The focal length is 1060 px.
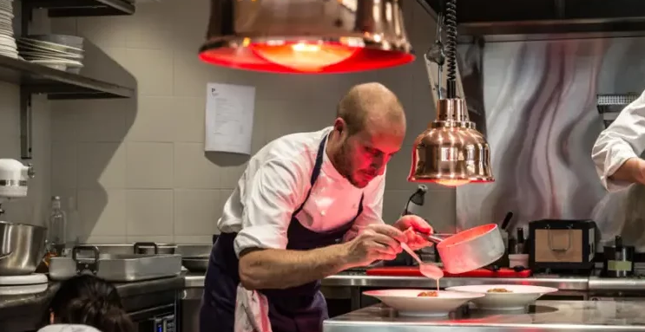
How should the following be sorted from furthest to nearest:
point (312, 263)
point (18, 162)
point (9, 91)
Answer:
point (9, 91) > point (18, 162) > point (312, 263)

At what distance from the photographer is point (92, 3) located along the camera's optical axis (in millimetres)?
4932

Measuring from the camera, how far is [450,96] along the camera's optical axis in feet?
10.0

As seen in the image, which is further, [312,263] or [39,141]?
[39,141]

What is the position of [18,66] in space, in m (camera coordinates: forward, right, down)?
(4.14, -1.19, -0.39)

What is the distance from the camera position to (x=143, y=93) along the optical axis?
17.8 ft

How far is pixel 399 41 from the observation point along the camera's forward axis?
1.38 m

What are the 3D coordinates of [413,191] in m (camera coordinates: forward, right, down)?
(5.24, 0.45, 0.12)

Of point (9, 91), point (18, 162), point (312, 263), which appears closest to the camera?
point (312, 263)

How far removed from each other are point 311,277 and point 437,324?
0.40 meters

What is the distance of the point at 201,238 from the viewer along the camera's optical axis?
540 centimetres

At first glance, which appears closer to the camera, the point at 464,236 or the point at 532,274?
the point at 464,236

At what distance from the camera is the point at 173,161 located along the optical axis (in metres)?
5.42

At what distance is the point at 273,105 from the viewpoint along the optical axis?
5355 mm

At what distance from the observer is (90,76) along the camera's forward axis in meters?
5.36

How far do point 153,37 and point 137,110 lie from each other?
38 cm

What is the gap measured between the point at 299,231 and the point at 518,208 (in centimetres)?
210

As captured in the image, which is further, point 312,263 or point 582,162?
point 582,162

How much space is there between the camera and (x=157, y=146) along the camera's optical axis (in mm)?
5422

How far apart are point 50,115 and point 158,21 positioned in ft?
2.43

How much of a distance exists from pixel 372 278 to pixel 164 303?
905mm

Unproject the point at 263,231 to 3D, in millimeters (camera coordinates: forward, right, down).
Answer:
(2977, -166, 183)

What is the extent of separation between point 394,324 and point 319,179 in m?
0.62
